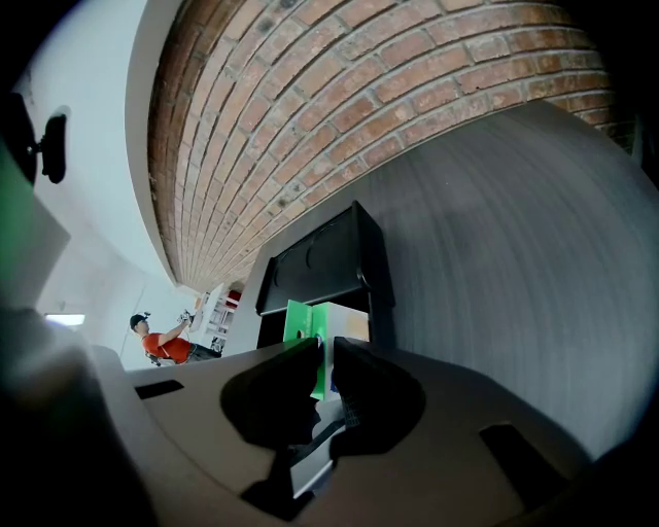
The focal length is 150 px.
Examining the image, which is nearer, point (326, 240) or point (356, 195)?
point (326, 240)

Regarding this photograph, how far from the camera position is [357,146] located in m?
0.343

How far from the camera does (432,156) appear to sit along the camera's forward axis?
9.93 inches

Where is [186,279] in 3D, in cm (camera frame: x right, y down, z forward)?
(-246.5, 35.9, 221.9)

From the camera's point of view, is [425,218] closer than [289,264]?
Yes

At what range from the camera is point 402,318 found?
173 mm

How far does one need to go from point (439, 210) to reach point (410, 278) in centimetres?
11.6

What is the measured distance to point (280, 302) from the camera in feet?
0.840

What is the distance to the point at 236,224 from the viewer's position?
0.702m

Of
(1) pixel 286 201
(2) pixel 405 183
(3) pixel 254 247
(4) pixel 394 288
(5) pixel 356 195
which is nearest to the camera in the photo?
(4) pixel 394 288

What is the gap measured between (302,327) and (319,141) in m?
0.426

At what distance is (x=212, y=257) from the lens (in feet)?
3.660

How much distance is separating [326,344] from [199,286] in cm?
331.7

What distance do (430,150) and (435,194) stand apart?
0.148m

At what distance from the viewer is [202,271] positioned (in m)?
1.517

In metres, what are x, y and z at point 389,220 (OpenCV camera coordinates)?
(0.114, -0.069, 0.263)

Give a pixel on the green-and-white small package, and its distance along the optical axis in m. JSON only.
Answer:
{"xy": [305, 327], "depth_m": 0.118}

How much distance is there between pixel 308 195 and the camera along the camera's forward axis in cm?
50.2
